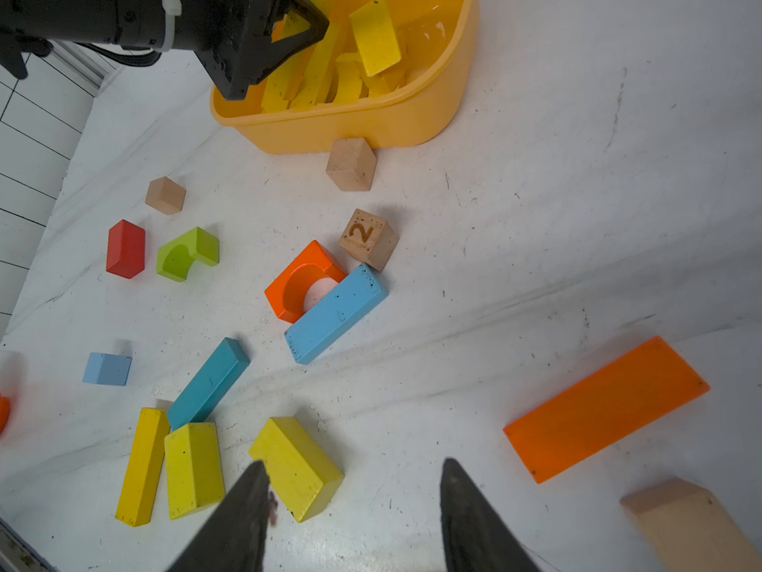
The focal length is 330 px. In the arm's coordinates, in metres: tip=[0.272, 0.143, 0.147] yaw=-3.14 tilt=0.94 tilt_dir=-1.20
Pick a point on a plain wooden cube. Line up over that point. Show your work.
Plain wooden cube: pixel (352, 163)
Going straight down, the gripper lands at: (446, 455)
Gap right in the picture ~ -0.048 m
Gap up in the picture ~ 0.200 m
Picture right, in the arm's axes = (cos(yaw), sin(yaw)) = (cos(-3.14), sin(-3.14)) = (-1.000, -0.002)
Picture up, in the arm's axes = (-sin(yaw), cos(yaw)) = (0.002, -1.000)
Move = gap right * picture right + gap up * picture up = -0.048 * (-1.000, -0.002) + 0.200 * (0.002, -1.000) = (0.048, -0.200) m
Target = tip + move = (0.272, 0.143) + (0.048, -0.200) = (0.320, -0.057) m
Length of the move = sqrt(0.048**2 + (-0.200)**2) = 0.206 m
Lined up before the move (within 0.02 m)? 0.206 >= 0.02, so no
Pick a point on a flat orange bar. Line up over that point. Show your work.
Flat orange bar: pixel (608, 410)
Going straight down, the gripper lands at: (446, 455)
Gap right in the picture ~ 0.087 m
Gap up in the picture ~ 0.022 m
Picture right, in the arm's axes = (cos(yaw), sin(yaw)) = (cos(-3.14), sin(-3.14)) = (-1.000, -0.002)
Picture up, in the arm's axes = (-sin(yaw), cos(yaw)) = (0.002, -1.000)
Move = gap right * picture right + gap up * picture up = 0.087 * (-1.000, -0.002) + 0.022 * (0.002, -1.000) = (-0.087, -0.022) m
Target = tip + move = (0.272, 0.143) + (-0.087, -0.022) = (0.185, 0.121) m
Length of the move = sqrt((-0.087)**2 + (-0.022)**2) = 0.090 m
Lined up before the move (within 0.02 m)? 0.090 >= 0.02, so no
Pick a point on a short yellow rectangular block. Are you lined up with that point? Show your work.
Short yellow rectangular block: pixel (297, 467)
Going straight down, the gripper lands at: (446, 455)
Gap right in the picture ~ -0.091 m
Gap up in the picture ~ -0.009 m
Picture right, in the arm's axes = (cos(yaw), sin(yaw)) = (cos(-3.14), sin(-3.14)) = (-1.000, -0.002)
Picture up, in the arm's axes = (-sin(yaw), cos(yaw)) = (0.002, -1.000)
Move = gap right * picture right + gap up * picture up = -0.091 * (-1.000, -0.002) + (-0.009) * (0.002, -1.000) = (0.091, 0.009) m
Target = tip + move = (0.272, 0.143) + (0.091, 0.009) = (0.363, 0.152) m
Length of the move = sqrt(0.091**2 + 0.009**2) = 0.091 m
Lined up (within 0.02 m)? 0.091 >= 0.02, so no
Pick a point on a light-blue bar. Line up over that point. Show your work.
Light-blue bar: pixel (336, 314)
Going straight down, the gripper lands at: (446, 455)
Gap right in the picture ~ -0.070 m
Gap up in the picture ~ 0.089 m
Picture right, in the arm's axes = (cos(yaw), sin(yaw)) = (cos(-3.14), sin(-3.14)) = (-1.000, -0.002)
Picture up, in the arm's axes = (-sin(yaw), cos(yaw)) = (0.002, -1.000)
Move = gap right * picture right + gap up * picture up = -0.070 * (-1.000, -0.002) + 0.089 * (0.002, -1.000) = (0.070, -0.089) m
Target = tip + move = (0.272, 0.143) + (0.070, -0.089) = (0.342, 0.054) m
Length of the move = sqrt(0.070**2 + (-0.089)**2) = 0.113 m
Lined up before the move (within 0.02 m)? 0.113 >= 0.02, so no
